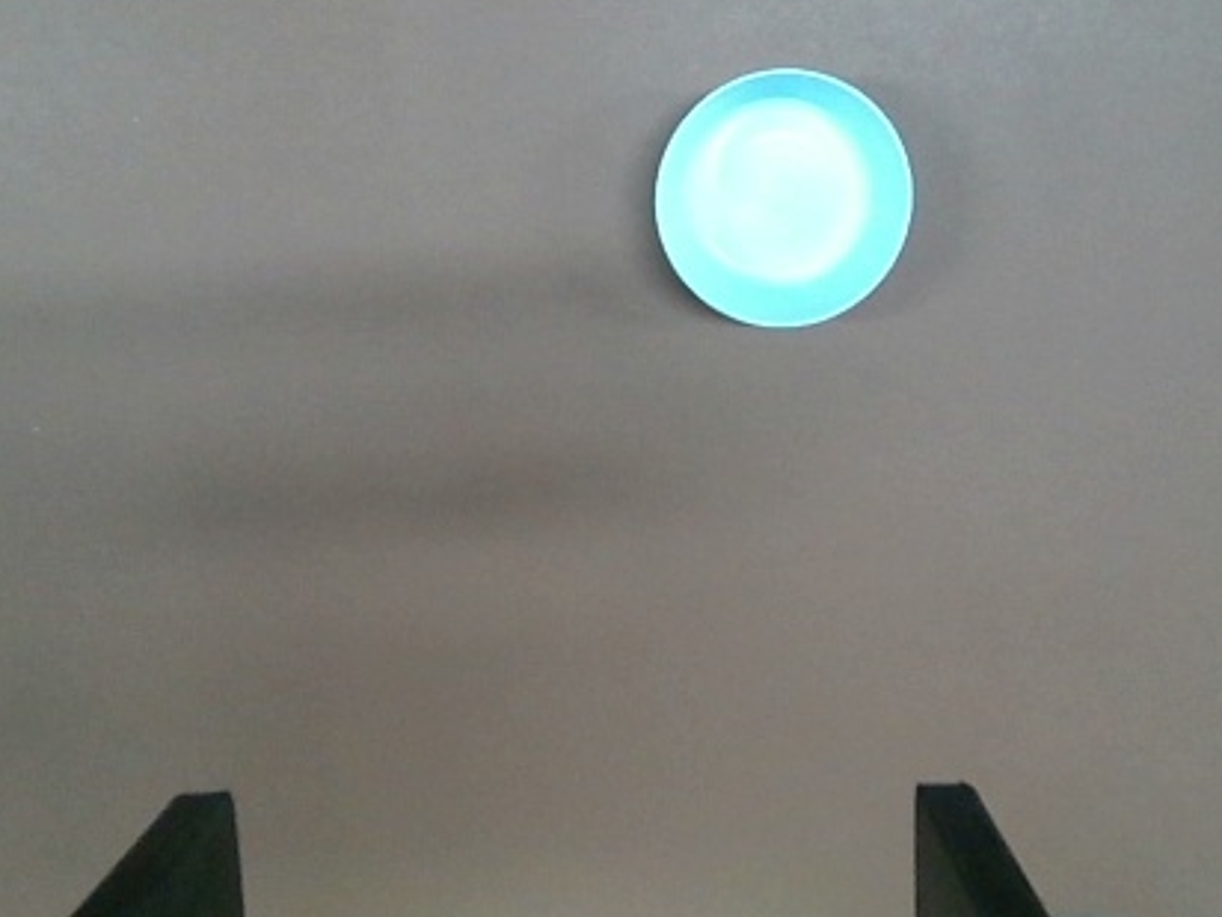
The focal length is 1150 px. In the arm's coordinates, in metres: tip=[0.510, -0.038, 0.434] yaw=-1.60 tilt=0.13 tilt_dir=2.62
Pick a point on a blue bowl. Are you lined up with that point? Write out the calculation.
Blue bowl: pixel (781, 197)
Spot straight below the gripper: (676, 307)
Gap right in the picture ≈ 0.053 m
Gap up in the picture ≈ 0.058 m
Picture right, in the arm's axes = (cos(yaw), sin(yaw)) = (cos(-1.60), sin(-1.60)) = (-0.029, -1.000)
Picture up, in the arm's axes = (-sin(yaw), cos(yaw)) = (1.000, -0.029)
Move = gap right · picture right + gap up · picture up = 0.053 · (-0.029, -1.000) + 0.058 · (1.000, -0.029) = (0.056, -0.055) m
Goal = tip + move = (0.510, -0.038) + (0.056, -0.055) = (0.566, -0.093) m
Distance to move = √(0.056² + (-0.055)²) = 0.078 m
Lined up (within 0.02 m)? 0.078 ≥ 0.02, so no
